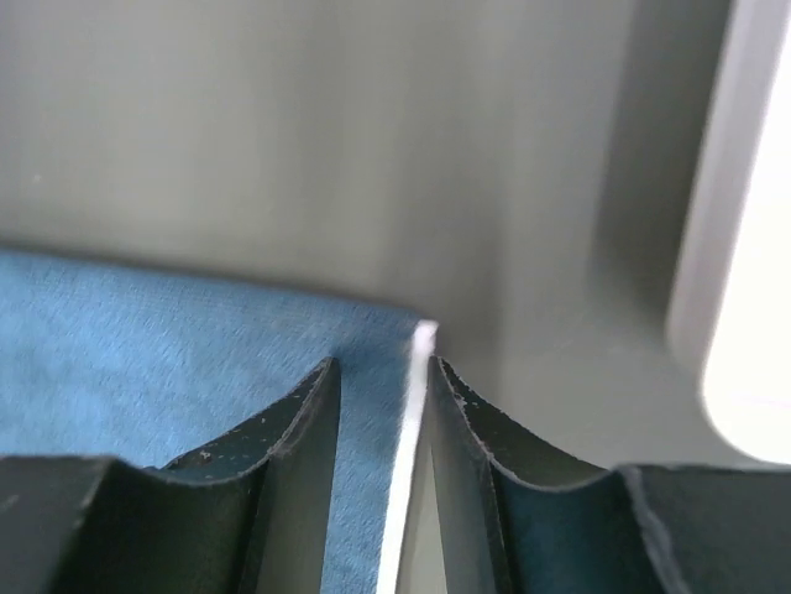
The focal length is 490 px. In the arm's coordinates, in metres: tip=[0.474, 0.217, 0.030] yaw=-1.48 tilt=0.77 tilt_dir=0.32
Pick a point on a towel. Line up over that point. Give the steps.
Towel: at (150, 359)
Going straight down, the gripper lands at: (387, 361)
Offset right in the image ≈ -0.090 m
Offset up in the image ≈ -0.006 m
Image right, in the arm's axes = (cos(yaw), sin(yaw)) = (cos(-1.48), sin(-1.48)) = (0.091, -0.996)
Image up, in the arm's axes = (-sin(yaw), cos(yaw)) = (0.996, 0.091)
Move = offset right · image right + offset up · image up = -0.090 · (0.091, -0.996) + (-0.006) · (0.996, 0.091) = (-0.014, 0.089) m
Target = tip + move = (0.474, 0.217) + (-0.014, 0.089) = (0.460, 0.306) m
Distance to move = √((-0.014)² + 0.089²) = 0.090 m
Lined up before moving (within 0.02 m)? 0.090 ≥ 0.02, so no
